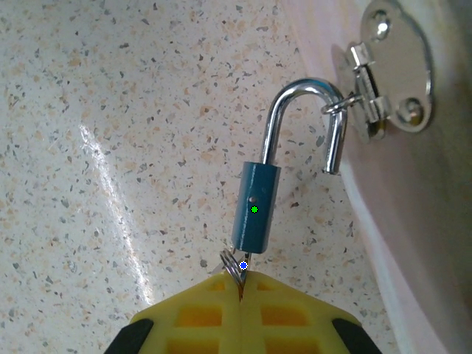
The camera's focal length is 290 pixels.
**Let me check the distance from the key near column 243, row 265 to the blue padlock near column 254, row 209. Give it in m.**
About 0.02m

